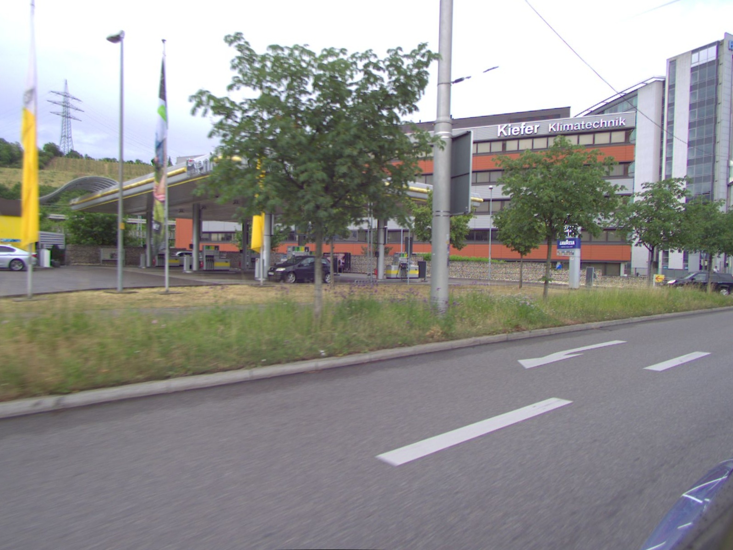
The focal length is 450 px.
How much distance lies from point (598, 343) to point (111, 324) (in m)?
9.81

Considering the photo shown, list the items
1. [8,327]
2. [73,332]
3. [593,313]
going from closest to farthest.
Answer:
[8,327]
[73,332]
[593,313]

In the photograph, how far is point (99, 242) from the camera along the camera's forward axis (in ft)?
138

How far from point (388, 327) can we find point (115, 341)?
17.1 ft

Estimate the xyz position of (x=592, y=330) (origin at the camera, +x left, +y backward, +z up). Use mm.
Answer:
(-6295, -13305, -1485)

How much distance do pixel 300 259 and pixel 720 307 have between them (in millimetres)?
20163

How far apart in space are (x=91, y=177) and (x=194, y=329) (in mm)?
29118

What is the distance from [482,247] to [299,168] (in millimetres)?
58813

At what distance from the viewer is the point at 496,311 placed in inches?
498

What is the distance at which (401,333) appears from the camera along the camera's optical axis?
356 inches

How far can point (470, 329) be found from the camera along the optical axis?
10.4 metres

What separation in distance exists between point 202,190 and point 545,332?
9.07 metres

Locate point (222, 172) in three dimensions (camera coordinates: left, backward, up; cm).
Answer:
(309, -950, 211)

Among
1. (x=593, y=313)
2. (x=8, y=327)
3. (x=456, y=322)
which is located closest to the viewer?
(x=8, y=327)

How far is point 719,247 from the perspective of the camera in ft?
88.5

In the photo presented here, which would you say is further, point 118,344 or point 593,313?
point 593,313

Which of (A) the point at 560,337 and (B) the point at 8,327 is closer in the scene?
(B) the point at 8,327

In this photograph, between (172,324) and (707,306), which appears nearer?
(172,324)

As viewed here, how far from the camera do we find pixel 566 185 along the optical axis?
14117 mm

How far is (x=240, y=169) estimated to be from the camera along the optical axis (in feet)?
31.0

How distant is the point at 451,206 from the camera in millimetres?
11889

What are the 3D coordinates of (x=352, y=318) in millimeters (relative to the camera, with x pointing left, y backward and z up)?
(315, -9956, -910)

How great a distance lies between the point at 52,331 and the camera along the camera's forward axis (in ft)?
19.5
